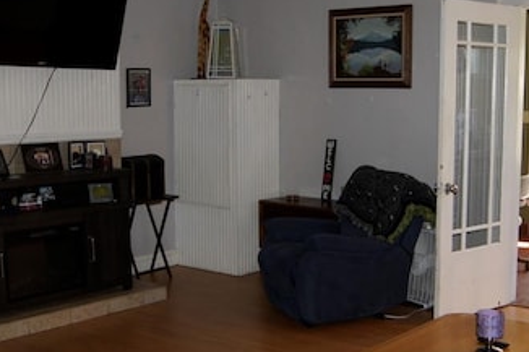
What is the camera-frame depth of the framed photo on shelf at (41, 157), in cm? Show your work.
Opposite edges: (22, 157), (61, 157)
Real size parallel to the image plane ≈ 26.9 cm
Apparent size = 61 - 22 = 39 px
Focal length ≈ 810 px
Depth = focal length × real size / apparent size = 810 × 26.9 / 39 = 558.7 cm
